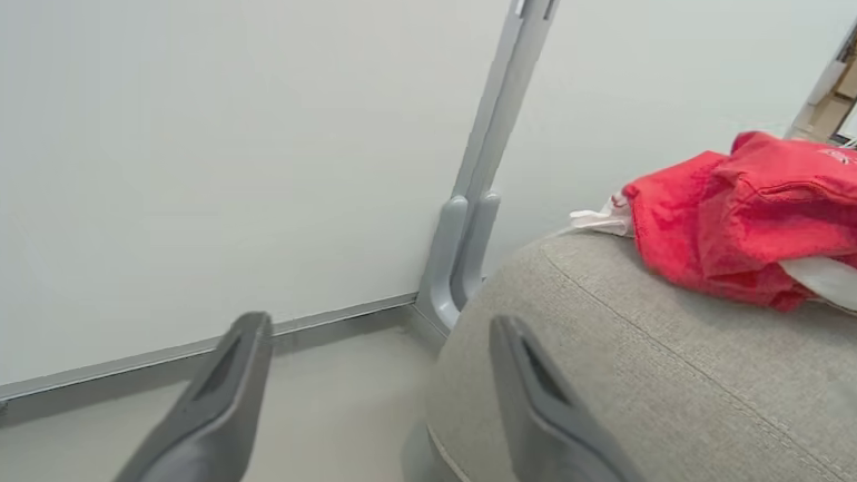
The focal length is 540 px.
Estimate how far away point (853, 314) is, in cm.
38.8
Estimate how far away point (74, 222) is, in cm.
47.8
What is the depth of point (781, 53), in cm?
100.6
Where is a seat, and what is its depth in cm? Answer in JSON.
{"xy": [766, 453], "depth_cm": 31.6}
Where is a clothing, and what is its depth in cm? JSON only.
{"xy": [797, 214], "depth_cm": 33.6}
